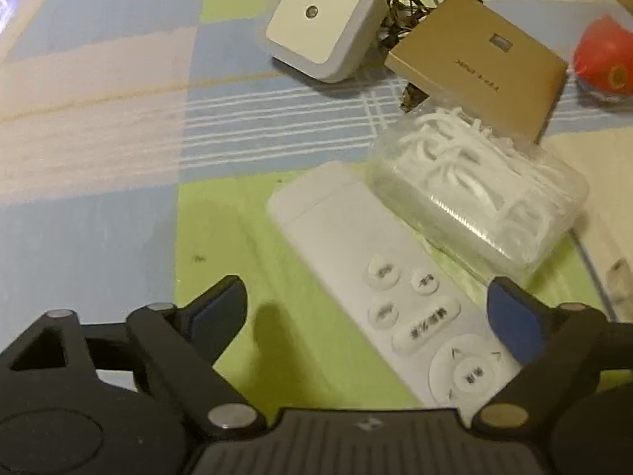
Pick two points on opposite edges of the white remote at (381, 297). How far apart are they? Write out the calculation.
Real size: about 3.7 cm
Endpoints: (354, 321), (429, 256)
Apparent size = sqrt((429 - 354)^2 + (321 - 256)^2) = 99 px
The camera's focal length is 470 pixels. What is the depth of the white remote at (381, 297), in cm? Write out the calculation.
Depth = focal length * real size / apparent size = 470 * 3.7 / 99 = 17.6 cm
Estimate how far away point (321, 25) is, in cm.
24.1
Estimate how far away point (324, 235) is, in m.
0.177
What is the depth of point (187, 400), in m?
0.063
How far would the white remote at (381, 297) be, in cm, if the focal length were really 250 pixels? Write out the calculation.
Depth = focal length * real size / apparent size = 250 * 3.7 / 99 = 9.3 cm
